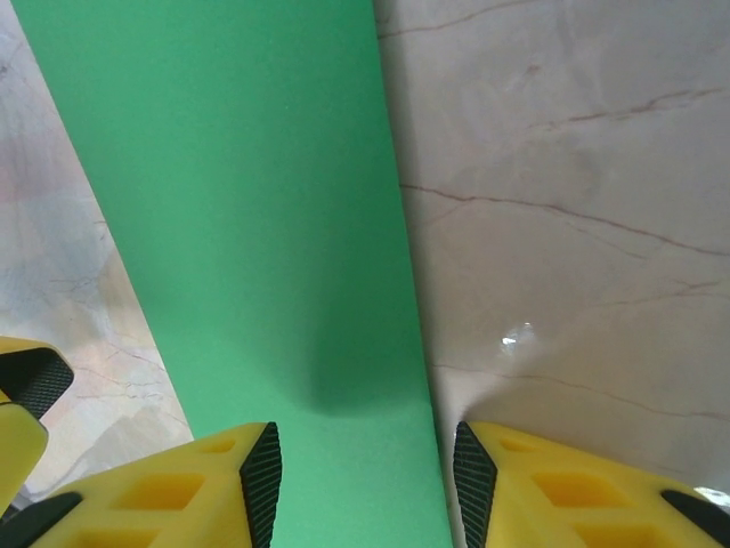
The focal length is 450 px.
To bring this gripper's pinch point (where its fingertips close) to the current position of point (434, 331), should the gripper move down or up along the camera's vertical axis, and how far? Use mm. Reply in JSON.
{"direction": "up", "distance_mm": 25}

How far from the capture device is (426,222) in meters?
0.075

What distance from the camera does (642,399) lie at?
0.070m

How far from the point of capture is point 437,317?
83 mm

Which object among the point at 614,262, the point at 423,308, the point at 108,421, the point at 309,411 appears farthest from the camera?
the point at 108,421

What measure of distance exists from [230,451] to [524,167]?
0.065m

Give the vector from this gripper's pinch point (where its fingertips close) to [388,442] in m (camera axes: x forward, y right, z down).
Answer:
(0.010, 0.005, 0.003)

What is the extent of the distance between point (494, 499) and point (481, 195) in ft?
0.152

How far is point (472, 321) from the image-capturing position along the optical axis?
79mm

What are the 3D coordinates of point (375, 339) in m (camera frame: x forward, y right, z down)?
(0.091, 0.003, 0.013)

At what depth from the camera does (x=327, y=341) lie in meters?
0.098

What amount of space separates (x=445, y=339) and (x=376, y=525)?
0.067 meters

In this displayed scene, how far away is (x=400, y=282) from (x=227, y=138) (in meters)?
0.044

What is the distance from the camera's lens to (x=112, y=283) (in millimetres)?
140

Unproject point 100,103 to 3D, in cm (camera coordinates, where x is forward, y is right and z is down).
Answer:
(10.4, -6.1, -4.0)

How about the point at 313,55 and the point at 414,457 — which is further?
the point at 414,457

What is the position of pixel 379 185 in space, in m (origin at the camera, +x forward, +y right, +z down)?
(0.076, 0.003, -0.015)

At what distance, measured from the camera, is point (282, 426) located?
121 millimetres

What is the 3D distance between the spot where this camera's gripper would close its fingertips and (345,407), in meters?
0.013

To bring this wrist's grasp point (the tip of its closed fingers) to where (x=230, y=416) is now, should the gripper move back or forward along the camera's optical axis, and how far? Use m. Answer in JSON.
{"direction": "forward", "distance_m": 0.041}

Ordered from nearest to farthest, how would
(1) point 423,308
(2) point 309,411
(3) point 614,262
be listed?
(3) point 614,262, (1) point 423,308, (2) point 309,411

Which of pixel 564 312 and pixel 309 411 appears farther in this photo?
pixel 309 411

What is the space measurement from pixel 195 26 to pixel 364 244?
5.0 centimetres

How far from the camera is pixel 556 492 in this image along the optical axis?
0.069m

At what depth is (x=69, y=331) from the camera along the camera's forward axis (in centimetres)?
17.6

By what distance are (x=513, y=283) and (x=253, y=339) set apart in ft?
0.216

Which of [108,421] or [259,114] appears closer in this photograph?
[259,114]
